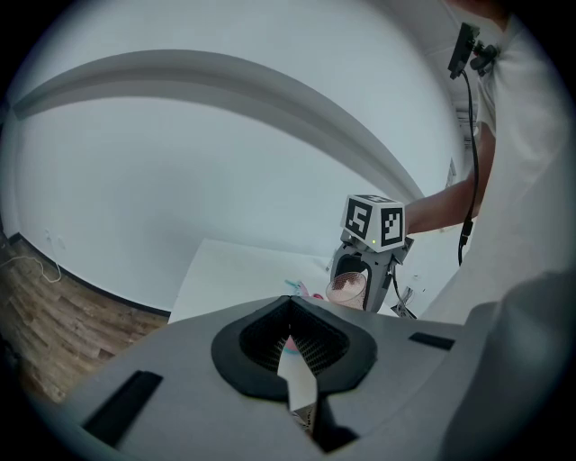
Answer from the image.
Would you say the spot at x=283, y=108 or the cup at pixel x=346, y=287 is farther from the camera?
The spot at x=283, y=108.

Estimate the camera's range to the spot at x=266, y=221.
68.3 cm.

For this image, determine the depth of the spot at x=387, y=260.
18.3 cm.

